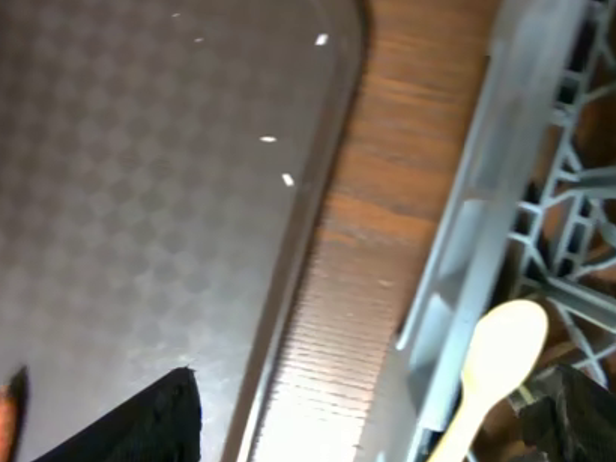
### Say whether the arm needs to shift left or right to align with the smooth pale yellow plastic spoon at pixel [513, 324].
From what I can see, right.

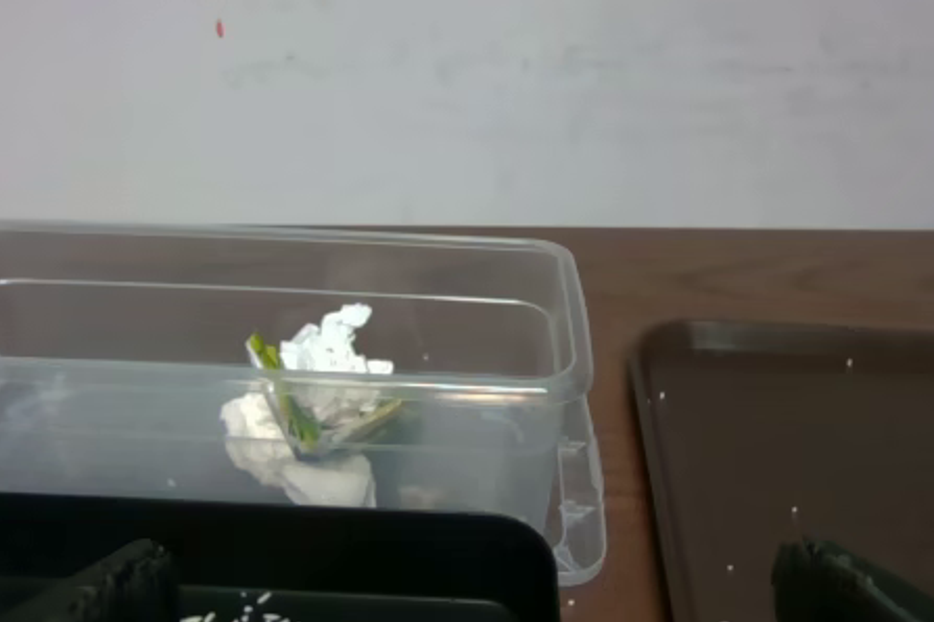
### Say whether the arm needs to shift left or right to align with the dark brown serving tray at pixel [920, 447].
From what I can see, right.

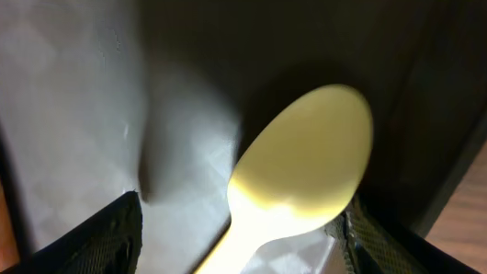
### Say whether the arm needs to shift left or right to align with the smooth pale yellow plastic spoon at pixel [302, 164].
From what I can see, right.

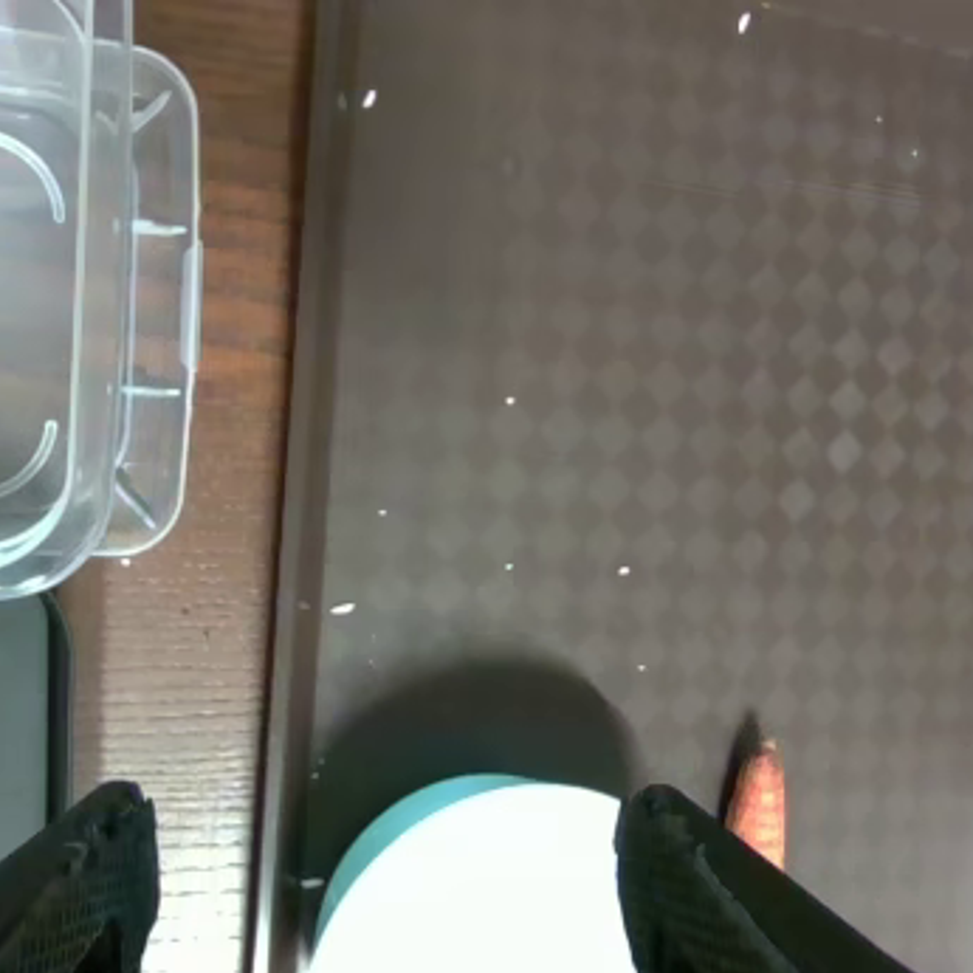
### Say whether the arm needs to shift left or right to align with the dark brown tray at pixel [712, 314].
From what I can see, right.

